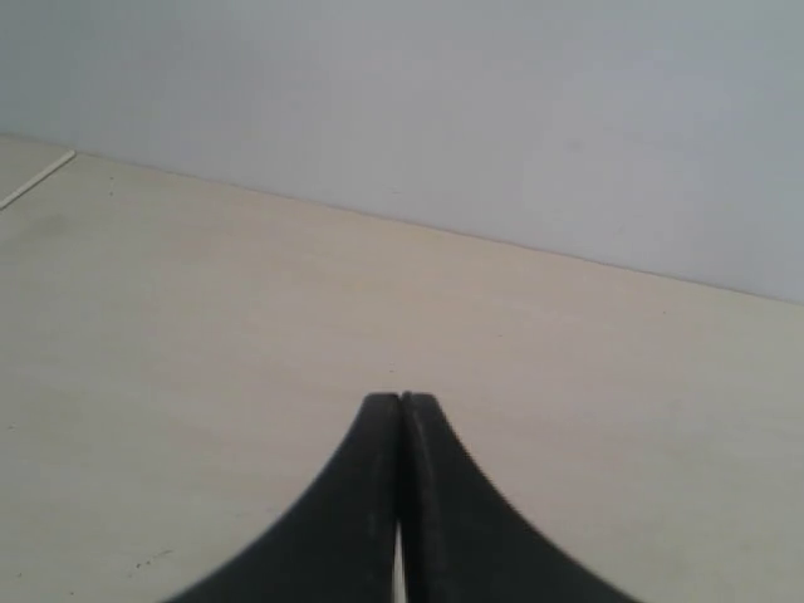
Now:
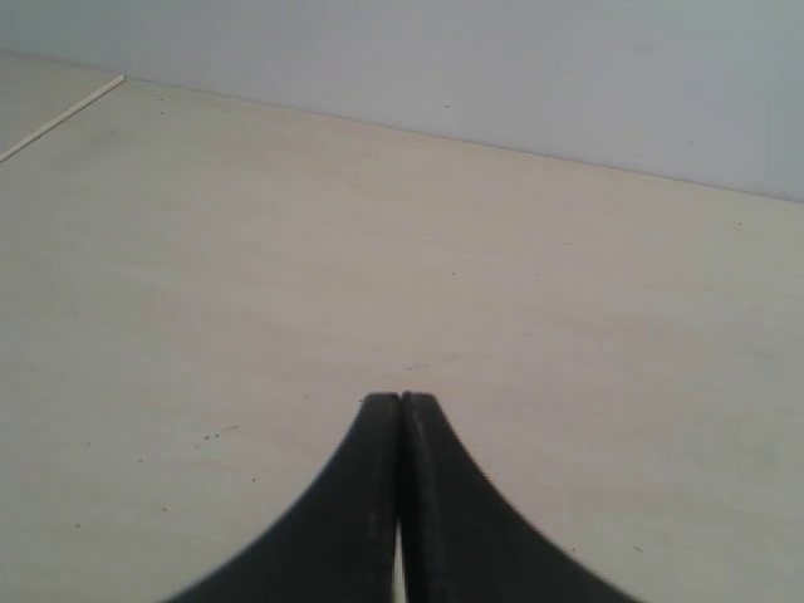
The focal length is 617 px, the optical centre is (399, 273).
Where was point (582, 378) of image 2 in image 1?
[509, 484]
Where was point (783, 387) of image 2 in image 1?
[695, 488]
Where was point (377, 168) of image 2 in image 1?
[323, 254]
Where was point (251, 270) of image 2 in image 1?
[192, 372]
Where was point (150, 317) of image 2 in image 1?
[85, 429]
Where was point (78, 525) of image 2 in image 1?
out of view
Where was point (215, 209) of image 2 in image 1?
[158, 302]
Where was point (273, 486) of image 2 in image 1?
out of view
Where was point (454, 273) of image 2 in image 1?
[392, 369]
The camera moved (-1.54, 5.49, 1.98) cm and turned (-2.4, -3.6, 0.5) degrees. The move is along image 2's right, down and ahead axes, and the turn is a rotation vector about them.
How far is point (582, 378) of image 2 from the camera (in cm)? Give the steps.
In image 1: (509, 484)
Lens distortion: small
Corrected for the turn = (509, 484) rotated by (2.4, 3.6, -0.5) degrees = (549, 457)
Shift in y = 457 - 378 = 79 px
Pixels from centre = 457 - 273 = 184 px
Depth = (focal length * move down - pixels from centre * move ahead) / shift = (617 * 5.49 - 184 * 1.98) / 79 = (3387.33 - 364.32) / 79 = 3023.01 / 79 = 38.3 cm
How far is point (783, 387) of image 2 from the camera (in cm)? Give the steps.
In image 1: (695, 488)
Lens distortion: small
Corrected for the turn = (695, 488) rotated by (2.4, 3.6, -0.5) degrees = (742, 463)
Shift in y = 463 - 387 = 76 px
Pixels from centre = 463 - 273 = 190 px
Depth = (focal length * move down - pixels from centre * move ahead) / shift = (617 * 5.49 - 190 * 1.98) / 76 = (3387.33 - 376.2) / 76 = 3011.13 / 76 = 39.6 cm
